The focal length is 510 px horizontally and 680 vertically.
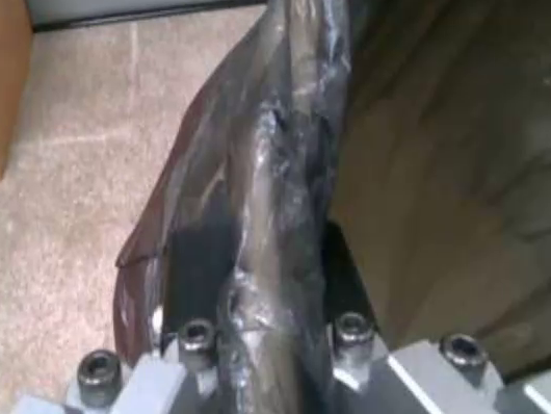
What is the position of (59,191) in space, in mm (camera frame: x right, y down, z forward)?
(-311, -16, 712)

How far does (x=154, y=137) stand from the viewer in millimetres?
790

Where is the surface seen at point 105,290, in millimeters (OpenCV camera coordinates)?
(-210, 78, 619)

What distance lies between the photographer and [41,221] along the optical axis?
0.678 meters

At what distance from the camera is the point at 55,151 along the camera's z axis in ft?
2.495

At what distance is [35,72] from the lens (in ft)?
2.860

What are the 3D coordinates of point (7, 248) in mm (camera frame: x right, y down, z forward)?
(-357, 42, 648)

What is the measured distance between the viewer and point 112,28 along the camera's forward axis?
0.966 metres

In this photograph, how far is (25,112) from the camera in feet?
2.643

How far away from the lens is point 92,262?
0.644 m

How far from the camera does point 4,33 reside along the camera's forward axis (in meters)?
0.762

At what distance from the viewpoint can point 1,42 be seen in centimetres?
75.0
